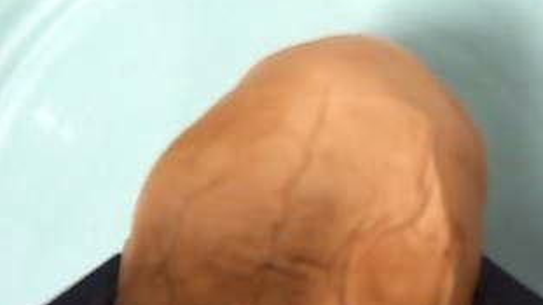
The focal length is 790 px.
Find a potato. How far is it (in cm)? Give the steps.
Location: (302, 250)
Edges: (123, 264), (472, 292)
Size in pixels = √((472 - 123)² + (292 - 264)²) = 350 px
Physical size ≈ 4.3 cm
Distance from the camera = focal length × physical size / size in pixels = 790 × 4.3 / 350 = 9.7 cm
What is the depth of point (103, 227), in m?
0.166
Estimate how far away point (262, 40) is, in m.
0.163
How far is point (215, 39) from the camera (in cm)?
16.6
